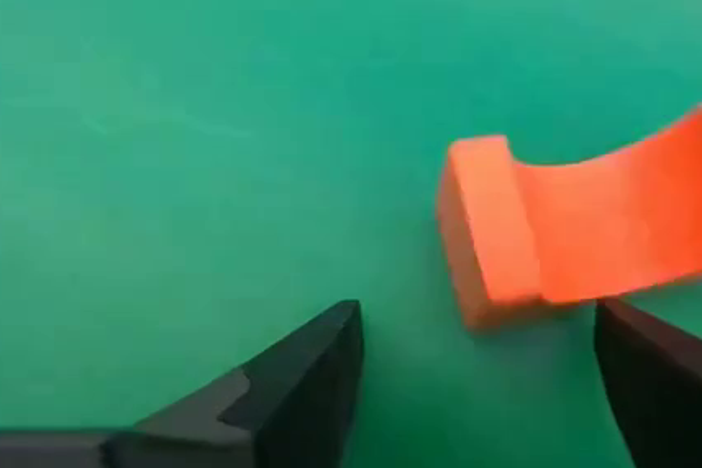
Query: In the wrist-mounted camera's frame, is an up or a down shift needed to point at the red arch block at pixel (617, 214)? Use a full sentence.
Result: For the jaws to point directly at the red arch block at pixel (617, 214), the camera frame direction is up.
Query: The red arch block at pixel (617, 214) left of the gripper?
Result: No
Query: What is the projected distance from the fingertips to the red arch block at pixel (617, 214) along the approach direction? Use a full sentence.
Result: In the gripper's forward direction, the gap from the tips to the red arch block at pixel (617, 214) measures 0.3 in.
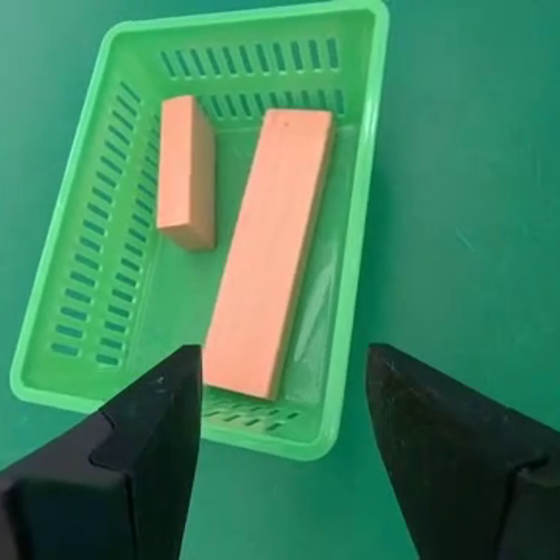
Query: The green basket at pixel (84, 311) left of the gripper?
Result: Yes
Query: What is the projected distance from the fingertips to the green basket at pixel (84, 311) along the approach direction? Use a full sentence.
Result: In the gripper's forward direction, the gap from the tips to the green basket at pixel (84, 311) measures 3.4 in.
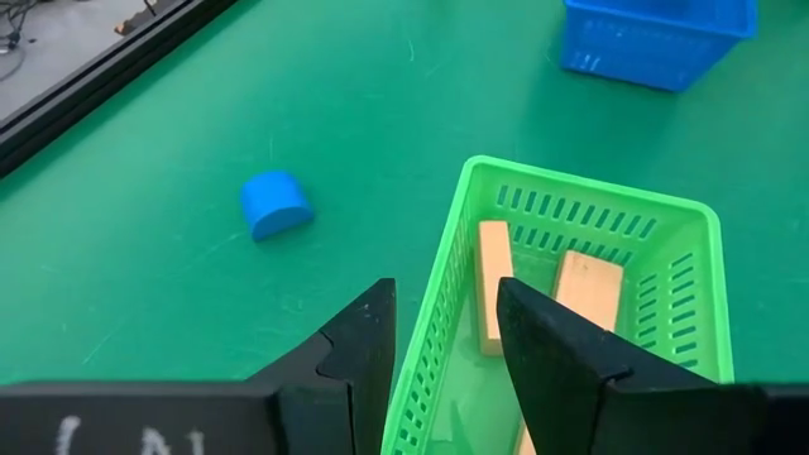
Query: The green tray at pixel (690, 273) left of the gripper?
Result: No
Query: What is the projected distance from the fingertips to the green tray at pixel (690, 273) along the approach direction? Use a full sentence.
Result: In the gripper's forward direction, the gap from the tips to the green tray at pixel (690, 273) measures 2.5 in.
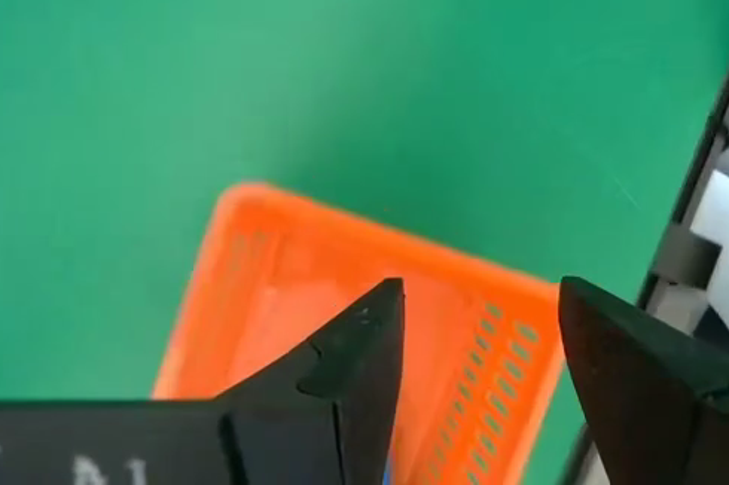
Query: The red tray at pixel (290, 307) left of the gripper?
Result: Yes
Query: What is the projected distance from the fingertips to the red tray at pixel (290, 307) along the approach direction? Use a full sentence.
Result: In the gripper's forward direction, the gap from the tips to the red tray at pixel (290, 307) measures 3.0 in.
